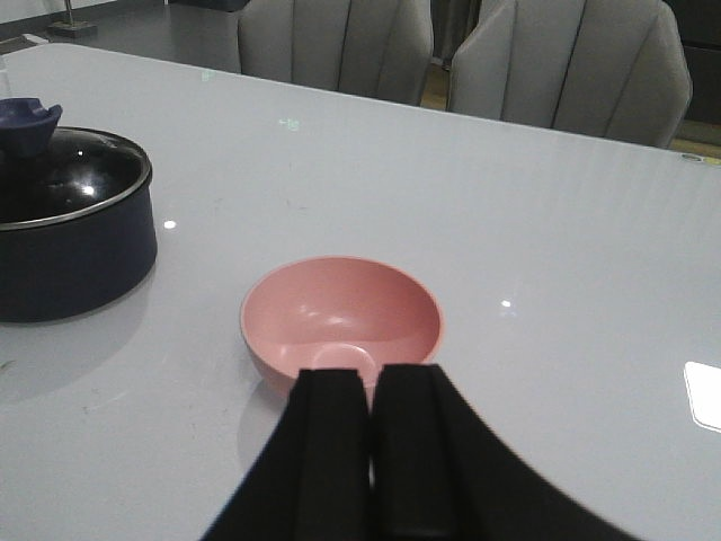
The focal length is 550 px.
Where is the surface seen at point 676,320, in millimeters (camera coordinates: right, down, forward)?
(274, 54, 480)

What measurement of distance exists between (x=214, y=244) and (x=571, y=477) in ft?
1.164

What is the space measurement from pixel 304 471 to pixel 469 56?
3.974 feet

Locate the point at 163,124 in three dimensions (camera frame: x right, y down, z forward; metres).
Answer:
(-0.265, -0.181, 0.763)

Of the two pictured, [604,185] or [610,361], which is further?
[604,185]

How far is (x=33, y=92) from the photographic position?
82.8 cm

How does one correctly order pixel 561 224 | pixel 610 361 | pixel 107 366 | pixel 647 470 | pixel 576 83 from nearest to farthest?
pixel 647 470, pixel 107 366, pixel 610 361, pixel 561 224, pixel 576 83

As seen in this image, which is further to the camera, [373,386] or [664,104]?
[664,104]

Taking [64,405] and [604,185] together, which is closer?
[64,405]

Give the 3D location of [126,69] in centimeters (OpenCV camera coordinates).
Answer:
(-39.1, -31.8, 94.7)

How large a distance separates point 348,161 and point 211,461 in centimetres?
45.1

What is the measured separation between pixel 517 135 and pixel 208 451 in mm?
653

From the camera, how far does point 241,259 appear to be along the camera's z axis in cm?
50.7

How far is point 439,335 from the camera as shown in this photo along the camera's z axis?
351 millimetres

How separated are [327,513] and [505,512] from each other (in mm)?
22

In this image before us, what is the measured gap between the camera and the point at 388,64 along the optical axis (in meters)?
1.302

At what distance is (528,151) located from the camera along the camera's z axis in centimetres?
77.0

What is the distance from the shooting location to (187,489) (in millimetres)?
316

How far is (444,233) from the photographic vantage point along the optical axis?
57.3 cm

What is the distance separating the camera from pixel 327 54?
4.531 ft

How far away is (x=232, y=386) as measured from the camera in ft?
1.253

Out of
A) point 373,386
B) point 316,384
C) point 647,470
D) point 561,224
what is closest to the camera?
point 316,384

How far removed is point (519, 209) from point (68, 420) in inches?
19.13
